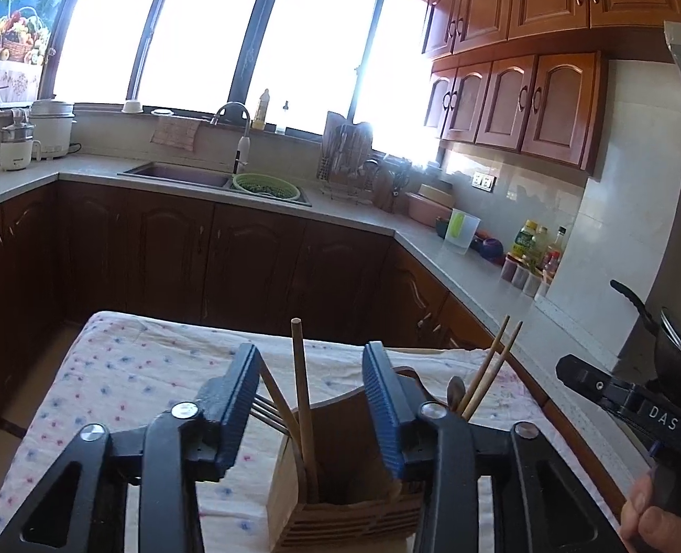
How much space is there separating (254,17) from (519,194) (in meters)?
1.732

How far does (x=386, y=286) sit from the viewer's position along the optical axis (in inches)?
52.00

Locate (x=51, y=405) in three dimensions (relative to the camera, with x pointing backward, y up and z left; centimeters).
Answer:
(-23.5, -15.3, 32.3)

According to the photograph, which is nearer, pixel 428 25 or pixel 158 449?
pixel 158 449

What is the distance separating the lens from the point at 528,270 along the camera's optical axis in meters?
1.019

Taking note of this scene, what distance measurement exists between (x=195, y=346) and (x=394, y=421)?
0.418m

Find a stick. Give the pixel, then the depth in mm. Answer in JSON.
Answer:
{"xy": [303, 396], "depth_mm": 165}

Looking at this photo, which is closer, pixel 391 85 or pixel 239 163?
pixel 239 163

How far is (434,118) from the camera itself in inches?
63.52

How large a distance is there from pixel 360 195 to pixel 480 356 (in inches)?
46.66

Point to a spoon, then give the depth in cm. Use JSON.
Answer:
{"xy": [454, 388], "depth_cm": 25.9}

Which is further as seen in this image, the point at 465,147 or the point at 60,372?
the point at 465,147

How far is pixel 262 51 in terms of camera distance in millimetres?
1501

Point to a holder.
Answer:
[344, 496]

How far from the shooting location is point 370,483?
211 millimetres

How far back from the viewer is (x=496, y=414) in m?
0.472

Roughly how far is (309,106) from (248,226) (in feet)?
3.161

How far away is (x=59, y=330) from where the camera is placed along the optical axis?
1119 millimetres

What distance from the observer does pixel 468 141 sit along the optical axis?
4.287 ft

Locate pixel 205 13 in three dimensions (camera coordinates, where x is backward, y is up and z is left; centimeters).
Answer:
(-130.9, 155.7, 75.0)

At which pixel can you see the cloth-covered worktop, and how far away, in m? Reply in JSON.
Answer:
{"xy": [134, 370], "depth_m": 0.346}
